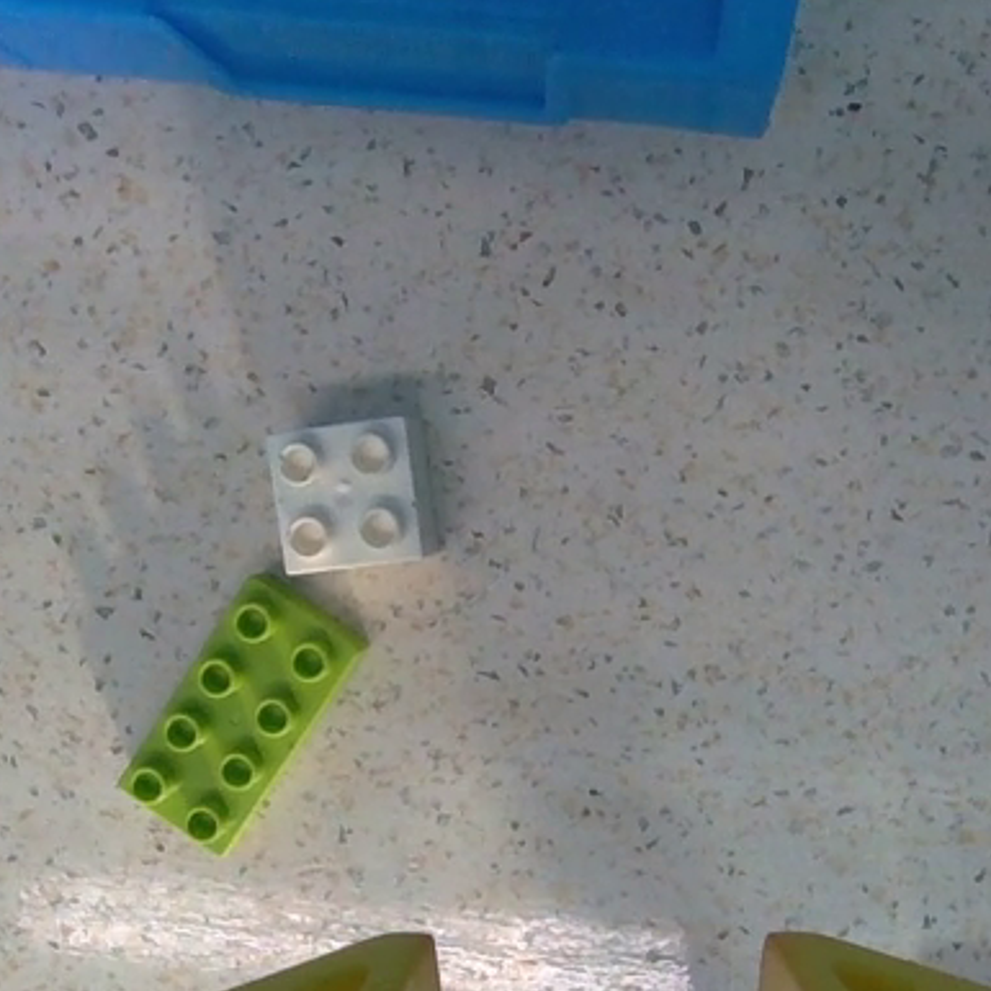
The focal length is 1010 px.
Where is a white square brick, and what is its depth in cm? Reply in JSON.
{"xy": [351, 492], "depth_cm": 22.1}
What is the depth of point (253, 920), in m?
0.255
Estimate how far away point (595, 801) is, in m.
0.246
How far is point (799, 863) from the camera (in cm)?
24.4
